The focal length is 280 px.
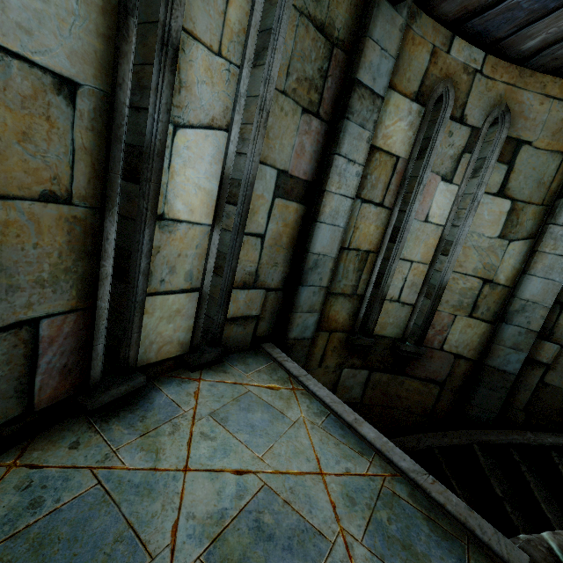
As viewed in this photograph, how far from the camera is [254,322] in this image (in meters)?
3.32

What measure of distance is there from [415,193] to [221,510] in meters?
4.00

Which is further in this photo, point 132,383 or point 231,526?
point 132,383

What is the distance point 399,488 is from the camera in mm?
2049

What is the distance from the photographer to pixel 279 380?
2.98 metres

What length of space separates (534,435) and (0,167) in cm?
660

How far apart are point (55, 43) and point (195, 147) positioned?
92 centimetres

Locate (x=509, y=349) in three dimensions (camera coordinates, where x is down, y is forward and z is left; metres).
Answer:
(1.05, 4.32, -3.50)

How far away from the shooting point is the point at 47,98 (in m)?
1.31

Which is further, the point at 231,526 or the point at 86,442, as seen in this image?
the point at 86,442

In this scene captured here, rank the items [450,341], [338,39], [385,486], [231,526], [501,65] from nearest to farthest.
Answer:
[231,526] → [385,486] → [338,39] → [501,65] → [450,341]

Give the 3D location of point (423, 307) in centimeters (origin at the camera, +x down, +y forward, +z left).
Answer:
(42, 452, -228)

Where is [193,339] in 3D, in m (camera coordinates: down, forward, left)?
(0.56, 2.71, 0.85)

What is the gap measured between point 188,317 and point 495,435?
5.10 m

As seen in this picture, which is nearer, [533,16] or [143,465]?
[143,465]

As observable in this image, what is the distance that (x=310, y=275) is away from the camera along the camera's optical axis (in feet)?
11.3

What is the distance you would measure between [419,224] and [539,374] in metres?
3.01

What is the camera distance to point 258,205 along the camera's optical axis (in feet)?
9.12

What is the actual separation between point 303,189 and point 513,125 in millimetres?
3145

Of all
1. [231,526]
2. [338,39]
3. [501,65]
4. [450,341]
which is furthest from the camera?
[450,341]

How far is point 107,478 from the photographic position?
1634 mm

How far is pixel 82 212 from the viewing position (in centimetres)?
160

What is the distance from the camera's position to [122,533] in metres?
1.40
